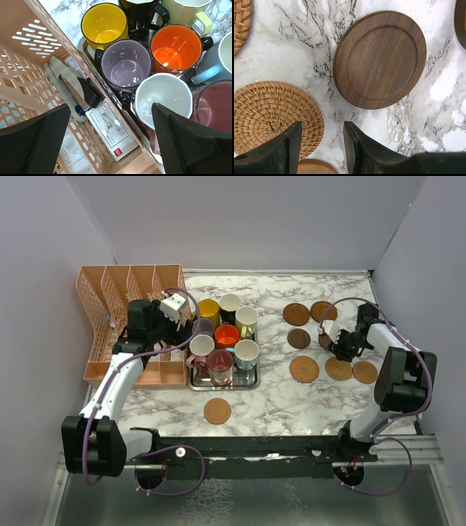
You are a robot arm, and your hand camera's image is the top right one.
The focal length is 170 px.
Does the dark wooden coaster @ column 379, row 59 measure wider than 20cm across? Nope.
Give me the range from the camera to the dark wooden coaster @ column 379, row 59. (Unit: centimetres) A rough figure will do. About 15cm.
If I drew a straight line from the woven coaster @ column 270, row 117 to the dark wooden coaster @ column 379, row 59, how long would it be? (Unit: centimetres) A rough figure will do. About 11cm.
